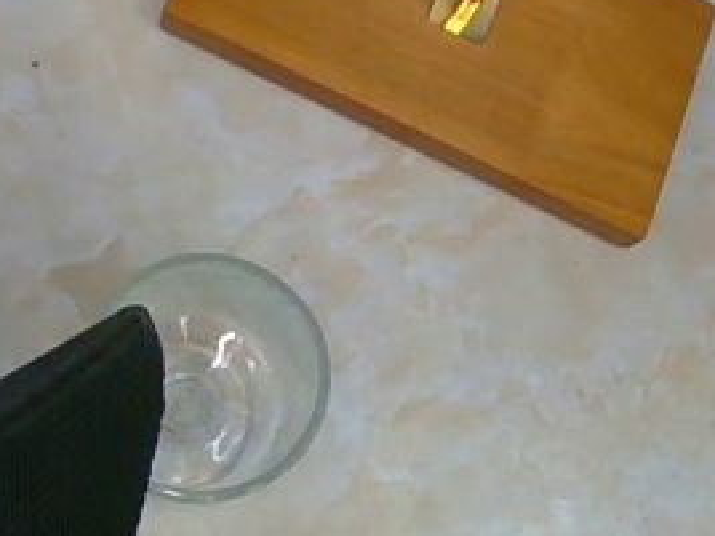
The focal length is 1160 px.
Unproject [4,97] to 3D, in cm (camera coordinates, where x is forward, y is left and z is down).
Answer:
(44.4, 13.0, -6.5)

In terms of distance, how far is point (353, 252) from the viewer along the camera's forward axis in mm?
458

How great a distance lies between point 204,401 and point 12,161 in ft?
0.373

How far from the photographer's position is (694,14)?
494mm

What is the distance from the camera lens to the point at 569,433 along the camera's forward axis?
0.461 metres

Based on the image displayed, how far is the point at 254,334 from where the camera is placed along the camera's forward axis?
439 millimetres

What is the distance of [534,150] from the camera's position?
464mm

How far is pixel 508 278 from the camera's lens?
1.543ft

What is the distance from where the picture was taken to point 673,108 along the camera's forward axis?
0.481 metres

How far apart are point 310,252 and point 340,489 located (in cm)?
9.0

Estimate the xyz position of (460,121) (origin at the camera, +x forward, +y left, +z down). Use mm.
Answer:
(460, -42, -59)

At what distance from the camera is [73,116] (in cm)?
44.8

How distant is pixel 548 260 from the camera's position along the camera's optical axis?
1.559 ft

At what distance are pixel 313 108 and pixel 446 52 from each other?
5.9 centimetres

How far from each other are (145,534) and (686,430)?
217mm

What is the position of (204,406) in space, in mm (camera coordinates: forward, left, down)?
(425, 53, 48)

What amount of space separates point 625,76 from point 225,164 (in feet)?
0.563
